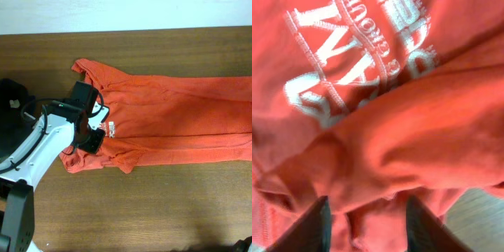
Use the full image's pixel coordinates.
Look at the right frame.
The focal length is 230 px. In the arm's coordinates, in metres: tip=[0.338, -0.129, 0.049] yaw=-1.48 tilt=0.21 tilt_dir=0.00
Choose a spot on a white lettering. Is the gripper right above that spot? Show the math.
White lettering: pixel (358, 65)
Going straight down, the gripper lands at: (367, 173)
Gap right in the image ~ -0.006 m
Gap up in the image ~ 0.058 m
Image right, in the arm's axes = (cos(yaw), sin(yaw)) = (cos(-1.48), sin(-1.48)) = (0.091, -0.996)
Image up, in the arm's axes = (-sin(yaw), cos(yaw)) = (0.996, 0.091)
Move = gap right * image right + gap up * image up = -0.006 * (0.091, -0.996) + 0.058 * (0.996, 0.091) = (0.057, 0.011) m
New position = tip + move = (0.338, -0.129) + (0.057, 0.011) = (0.395, -0.118) m
Length of the move = sqrt(0.057**2 + 0.011**2) = 0.058 m
Lined up (within 0.02 m)? 0.058 >= 0.02, so no
